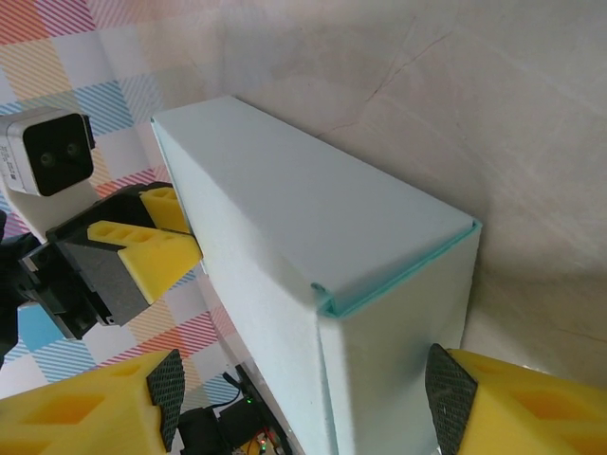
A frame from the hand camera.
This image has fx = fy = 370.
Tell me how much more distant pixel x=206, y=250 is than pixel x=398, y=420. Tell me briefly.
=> The difference in camera distance, pixel x=206, y=250 minus pixel x=398, y=420, is 8.5 centimeters.
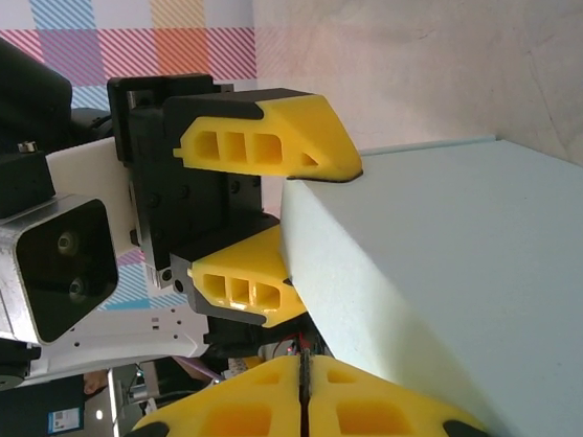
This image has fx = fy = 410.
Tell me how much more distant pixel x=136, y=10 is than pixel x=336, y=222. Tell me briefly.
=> The difference in camera distance, pixel x=136, y=10 minus pixel x=336, y=222, is 56.2 centimeters.
